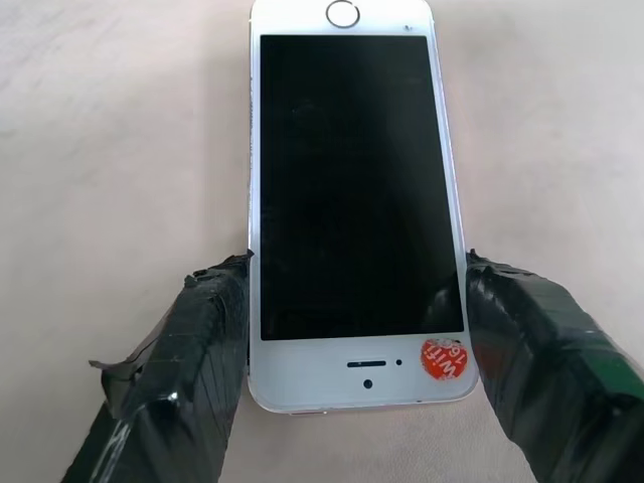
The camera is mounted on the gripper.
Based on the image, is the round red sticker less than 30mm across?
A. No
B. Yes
B.
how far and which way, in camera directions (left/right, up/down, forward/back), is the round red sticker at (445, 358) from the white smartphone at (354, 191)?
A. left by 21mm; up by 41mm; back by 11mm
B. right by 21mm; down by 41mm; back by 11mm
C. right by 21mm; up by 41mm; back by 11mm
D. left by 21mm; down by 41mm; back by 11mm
B.
